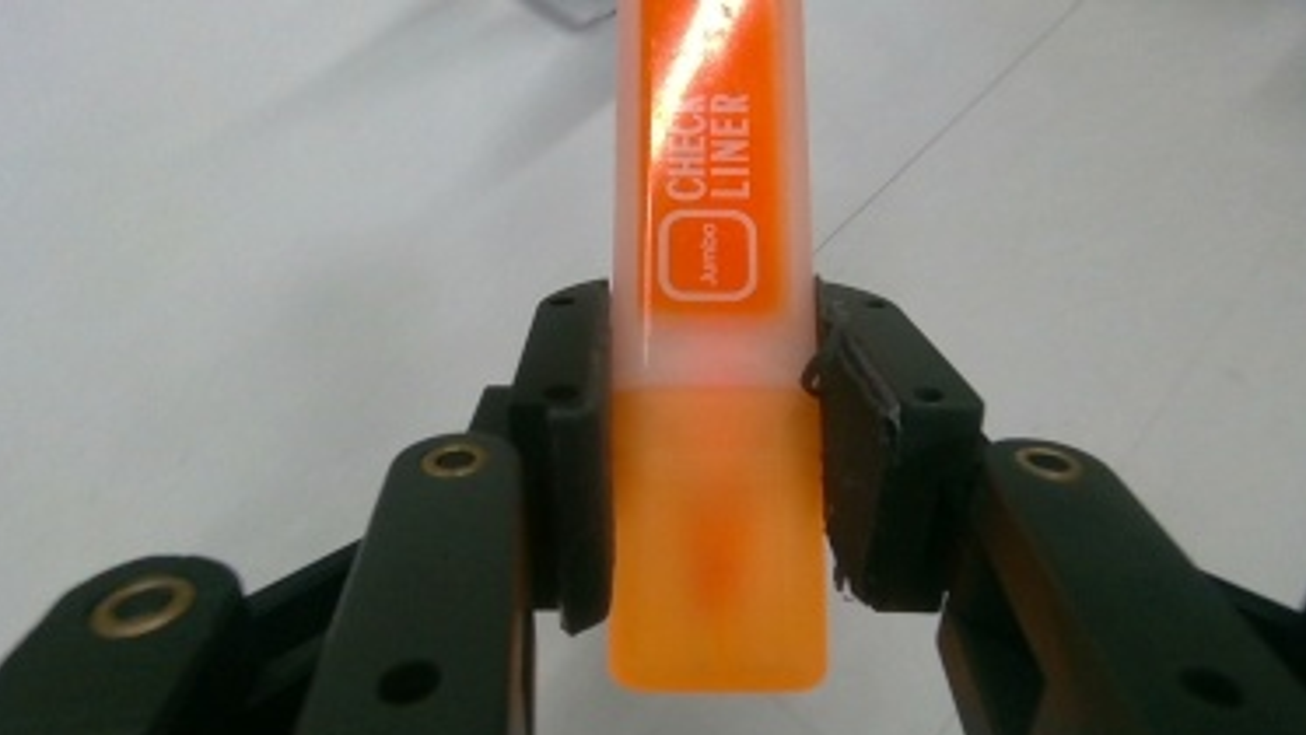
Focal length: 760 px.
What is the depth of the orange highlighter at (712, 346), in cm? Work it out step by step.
Actual size ≈ 2.3 cm
Opposite edges: (614, 346), (814, 346)
Size in pixels = 814 - 614 = 200 px
Depth = focal length * actual size / size in pixels = 760 * 2.3 / 200 = 8.7 cm
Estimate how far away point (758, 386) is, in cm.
8.5
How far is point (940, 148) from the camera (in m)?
0.222
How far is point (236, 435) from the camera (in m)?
0.169
